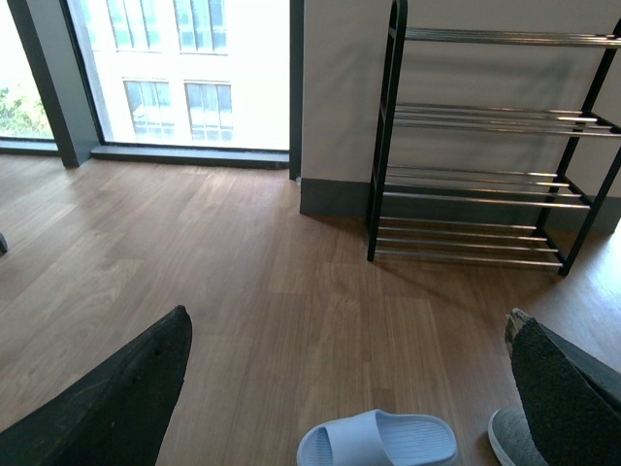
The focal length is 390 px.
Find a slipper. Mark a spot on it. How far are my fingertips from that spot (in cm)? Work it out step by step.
Where the fingertips would meet: pixel (343, 320), depth ≈ 10.2 cm
Slipper: pixel (375, 437), depth ≈ 53.9 cm
Ahead = object depth − fingertip depth = 53.9 − 10.2 = 43.7 cm
Right of the fingertips ≈ 8.4 cm
Down from the fingertips ≈ 25.7 cm
Straight-line distance = √(ahead² + right² + down²) = √(43.7² + 8.4² + 25.7²) = 51.4 cm
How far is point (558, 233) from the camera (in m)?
1.126
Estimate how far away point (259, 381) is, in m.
0.672
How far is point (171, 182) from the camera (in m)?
1.390
